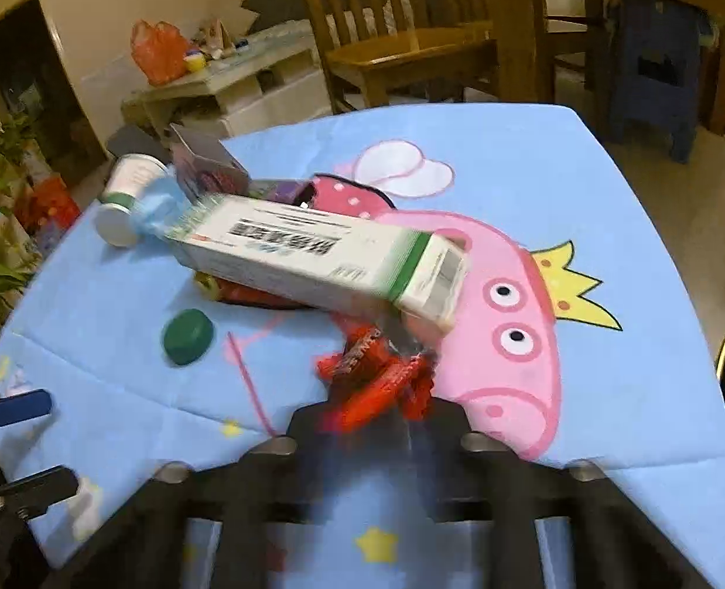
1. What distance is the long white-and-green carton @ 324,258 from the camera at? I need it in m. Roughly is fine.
Depth: 0.16 meters.
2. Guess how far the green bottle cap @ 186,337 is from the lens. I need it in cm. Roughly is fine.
About 18 centimeters.
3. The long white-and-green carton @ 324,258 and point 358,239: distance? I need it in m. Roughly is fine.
Best guess: 0.02 meters.
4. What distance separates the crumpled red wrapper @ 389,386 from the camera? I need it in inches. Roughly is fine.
Around 4 inches.
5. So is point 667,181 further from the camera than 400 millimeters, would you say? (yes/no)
Yes.
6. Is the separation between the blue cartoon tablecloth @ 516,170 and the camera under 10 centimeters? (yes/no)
No.
